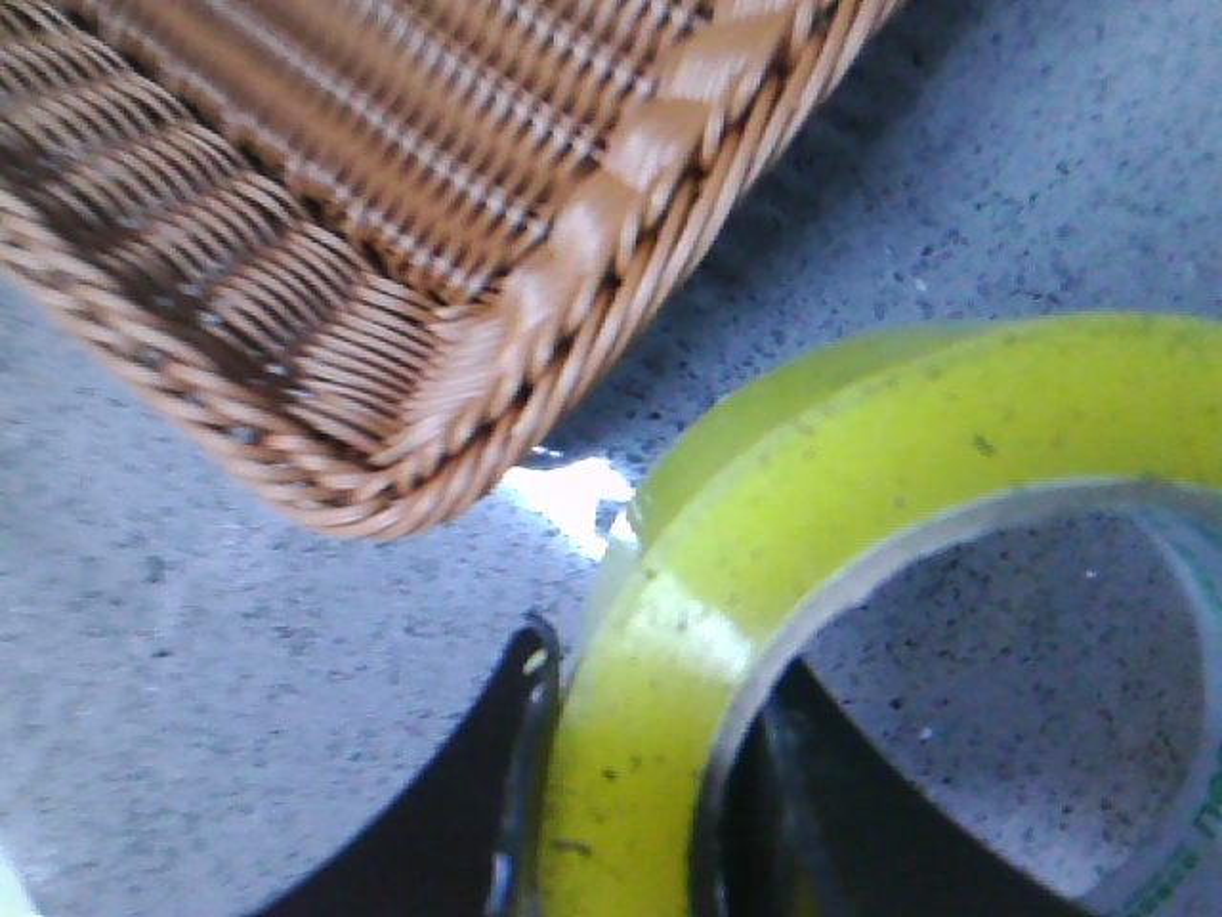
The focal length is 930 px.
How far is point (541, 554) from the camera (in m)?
0.235
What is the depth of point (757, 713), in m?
0.090
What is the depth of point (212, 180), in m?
0.217
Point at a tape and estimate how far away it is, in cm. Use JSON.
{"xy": [888, 447], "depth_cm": 8.6}
